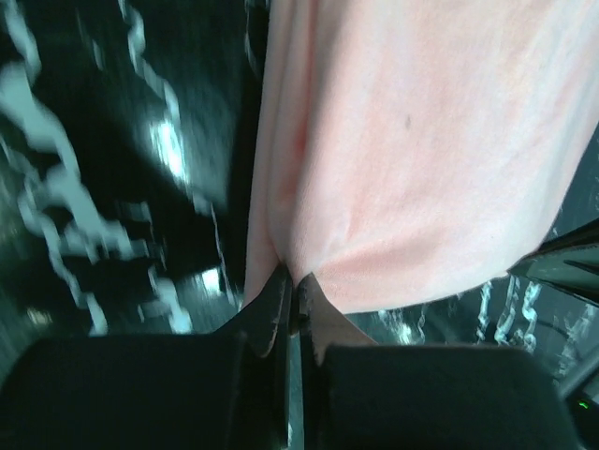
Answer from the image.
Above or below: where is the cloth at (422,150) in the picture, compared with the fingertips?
above
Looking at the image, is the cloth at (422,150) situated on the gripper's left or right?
right
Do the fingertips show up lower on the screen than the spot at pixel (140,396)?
no
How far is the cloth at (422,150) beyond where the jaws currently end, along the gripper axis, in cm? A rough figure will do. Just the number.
5
